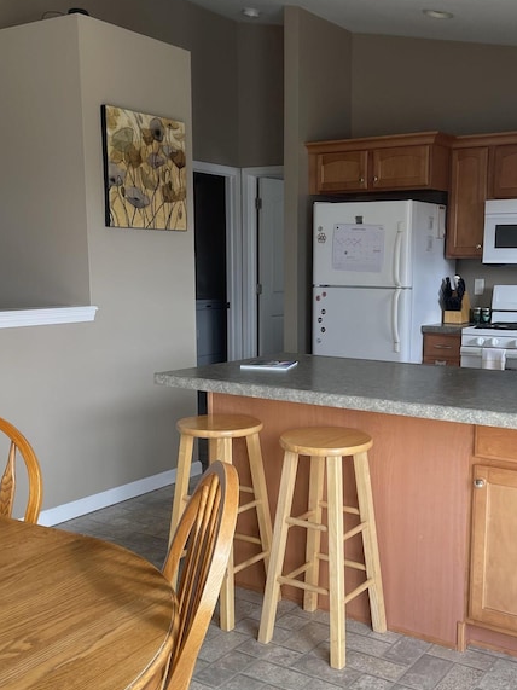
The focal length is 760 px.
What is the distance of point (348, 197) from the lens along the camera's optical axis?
18.6 ft

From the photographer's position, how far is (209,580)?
116cm

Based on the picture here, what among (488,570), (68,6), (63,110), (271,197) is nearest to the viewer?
(488,570)

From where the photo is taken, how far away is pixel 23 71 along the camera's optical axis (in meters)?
3.97

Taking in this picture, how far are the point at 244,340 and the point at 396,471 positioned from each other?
3.95 m

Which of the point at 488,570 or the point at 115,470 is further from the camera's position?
the point at 115,470

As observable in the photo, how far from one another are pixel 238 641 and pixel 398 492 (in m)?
0.74

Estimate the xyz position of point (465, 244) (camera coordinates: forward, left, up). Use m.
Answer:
(5.15, -1.41, 0.68)

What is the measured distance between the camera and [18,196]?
161 inches

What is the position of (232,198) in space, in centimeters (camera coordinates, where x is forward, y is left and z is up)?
(621, 20, 117)

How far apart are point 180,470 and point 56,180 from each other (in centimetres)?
190

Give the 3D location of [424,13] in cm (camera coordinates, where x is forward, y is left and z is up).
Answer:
(479, -104, 205)

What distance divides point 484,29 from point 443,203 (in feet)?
3.70

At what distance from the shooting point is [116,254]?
4.01 metres

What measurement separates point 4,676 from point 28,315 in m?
2.73

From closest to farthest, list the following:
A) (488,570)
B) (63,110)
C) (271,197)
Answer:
(488,570) < (63,110) < (271,197)

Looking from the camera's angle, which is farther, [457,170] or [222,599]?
[457,170]

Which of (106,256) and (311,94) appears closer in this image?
(106,256)

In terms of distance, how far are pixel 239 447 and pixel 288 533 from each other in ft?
1.23

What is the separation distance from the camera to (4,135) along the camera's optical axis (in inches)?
161

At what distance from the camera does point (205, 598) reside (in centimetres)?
115

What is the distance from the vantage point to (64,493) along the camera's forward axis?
3841mm

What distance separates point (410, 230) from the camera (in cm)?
478
